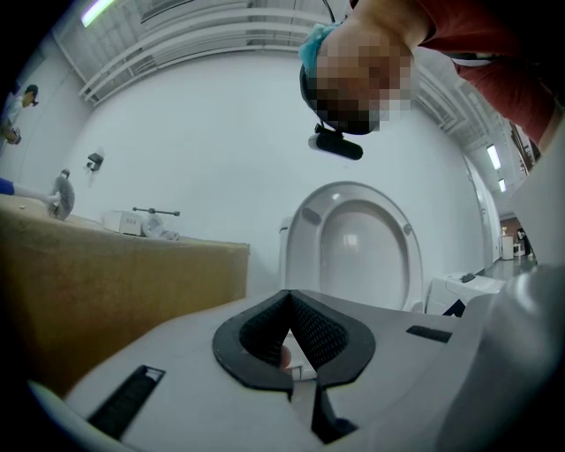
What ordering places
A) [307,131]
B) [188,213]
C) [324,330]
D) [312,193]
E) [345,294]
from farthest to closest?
1. [307,131]
2. [188,213]
3. [312,193]
4. [345,294]
5. [324,330]

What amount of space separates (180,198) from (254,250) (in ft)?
1.22

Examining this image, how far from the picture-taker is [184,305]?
0.10m

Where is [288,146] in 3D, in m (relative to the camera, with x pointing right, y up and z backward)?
(0.016, 0.350, -0.548)

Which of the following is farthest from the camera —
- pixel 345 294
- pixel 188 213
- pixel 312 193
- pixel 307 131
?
pixel 307 131

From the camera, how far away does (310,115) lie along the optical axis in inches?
24.05

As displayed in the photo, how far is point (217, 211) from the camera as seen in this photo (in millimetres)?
464

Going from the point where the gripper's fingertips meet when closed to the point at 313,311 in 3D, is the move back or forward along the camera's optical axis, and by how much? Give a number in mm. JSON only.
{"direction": "back", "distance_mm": 35}

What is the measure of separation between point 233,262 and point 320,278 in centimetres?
17.6

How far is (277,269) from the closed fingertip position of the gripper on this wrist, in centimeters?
35.5

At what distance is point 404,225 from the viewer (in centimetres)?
27.5

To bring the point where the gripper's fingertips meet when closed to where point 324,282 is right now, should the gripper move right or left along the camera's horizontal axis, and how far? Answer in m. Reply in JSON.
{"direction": "right", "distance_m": 0.064}

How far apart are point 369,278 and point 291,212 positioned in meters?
0.34

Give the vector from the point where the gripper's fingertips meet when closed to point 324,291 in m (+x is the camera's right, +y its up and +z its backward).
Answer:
(0.064, -0.068, -0.111)

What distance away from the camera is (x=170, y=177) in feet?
1.52

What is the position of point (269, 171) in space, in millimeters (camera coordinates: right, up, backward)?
(-60, 215, -515)

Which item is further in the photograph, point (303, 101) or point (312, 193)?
point (303, 101)

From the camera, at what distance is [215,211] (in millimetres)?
463

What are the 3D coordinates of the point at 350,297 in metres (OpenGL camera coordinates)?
(0.127, -0.142, -0.225)

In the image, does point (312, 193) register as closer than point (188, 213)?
Yes

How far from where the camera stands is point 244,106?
0.58 m

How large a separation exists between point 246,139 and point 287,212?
1.291 ft

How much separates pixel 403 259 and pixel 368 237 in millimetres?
113

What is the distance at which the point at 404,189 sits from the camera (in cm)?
59.6

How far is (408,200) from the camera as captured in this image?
1.915 feet

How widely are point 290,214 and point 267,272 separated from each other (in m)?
0.22

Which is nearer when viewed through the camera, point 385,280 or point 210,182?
point 385,280
